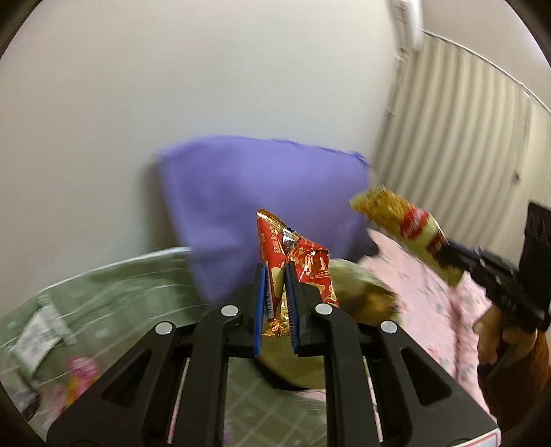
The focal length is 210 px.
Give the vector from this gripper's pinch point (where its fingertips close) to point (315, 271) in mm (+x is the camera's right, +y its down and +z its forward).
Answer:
(29, -1, 6)

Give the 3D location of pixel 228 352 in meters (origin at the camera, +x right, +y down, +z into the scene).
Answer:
(-0.016, 0.047, 0.064)

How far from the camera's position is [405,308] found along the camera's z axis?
2.870ft

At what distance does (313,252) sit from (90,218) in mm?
311

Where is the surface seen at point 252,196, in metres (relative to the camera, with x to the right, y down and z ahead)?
(-0.033, -0.042, 0.359)

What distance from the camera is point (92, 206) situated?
0.742 feet

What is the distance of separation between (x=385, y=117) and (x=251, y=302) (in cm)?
206.8

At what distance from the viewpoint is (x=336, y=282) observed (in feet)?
1.177

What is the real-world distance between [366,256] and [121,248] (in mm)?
1103

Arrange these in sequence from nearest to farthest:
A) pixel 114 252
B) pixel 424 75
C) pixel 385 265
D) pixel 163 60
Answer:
pixel 163 60, pixel 114 252, pixel 385 265, pixel 424 75

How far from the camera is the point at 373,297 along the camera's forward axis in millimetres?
344

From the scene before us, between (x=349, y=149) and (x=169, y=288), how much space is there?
3.475 feet

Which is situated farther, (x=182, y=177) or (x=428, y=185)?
(x=428, y=185)

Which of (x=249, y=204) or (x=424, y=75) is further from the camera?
(x=424, y=75)

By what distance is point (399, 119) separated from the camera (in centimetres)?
152.1

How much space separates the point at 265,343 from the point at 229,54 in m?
0.488

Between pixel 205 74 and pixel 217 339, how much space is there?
0.367 m

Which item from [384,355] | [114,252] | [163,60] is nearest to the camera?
[384,355]

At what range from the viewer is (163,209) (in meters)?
0.341

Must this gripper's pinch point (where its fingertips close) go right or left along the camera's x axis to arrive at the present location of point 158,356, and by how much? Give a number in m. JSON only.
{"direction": "left", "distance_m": 0.037}

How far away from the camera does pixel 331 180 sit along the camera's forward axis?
612 millimetres

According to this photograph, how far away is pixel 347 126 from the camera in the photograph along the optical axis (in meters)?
0.886

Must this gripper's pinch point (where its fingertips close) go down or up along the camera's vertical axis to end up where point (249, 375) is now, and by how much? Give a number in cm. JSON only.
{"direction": "down", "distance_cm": 21.6}

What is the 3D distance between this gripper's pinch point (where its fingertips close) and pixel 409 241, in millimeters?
137

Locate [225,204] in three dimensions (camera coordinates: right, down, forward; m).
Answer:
(-0.077, -0.027, 0.339)

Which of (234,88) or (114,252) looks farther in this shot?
(234,88)

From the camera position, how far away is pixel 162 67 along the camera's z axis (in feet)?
0.701
